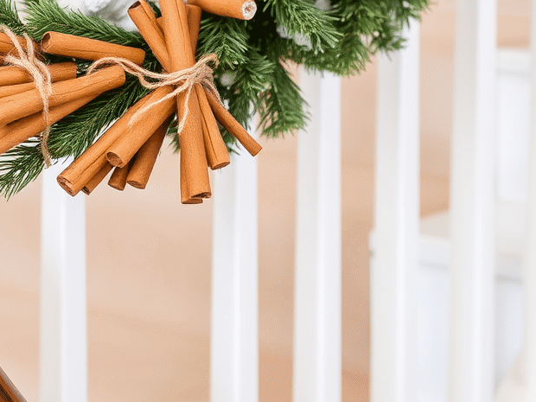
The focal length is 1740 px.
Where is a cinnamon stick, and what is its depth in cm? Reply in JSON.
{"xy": [185, 100], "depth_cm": 94.2}
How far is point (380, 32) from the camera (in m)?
1.117
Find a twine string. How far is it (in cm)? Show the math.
Position in the image: (36, 75)
Edge pixels: (9, 27), (49, 163)
Span in the image = √((49 - 9)² + (163 - 27)²) = 142 px
Real span ≈ 7.5 cm
Depth = focal length · real span / span in the image = 1740 · 7.5 / 142 = 91.9 cm
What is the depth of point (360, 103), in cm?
191.2
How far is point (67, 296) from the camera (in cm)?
108.8
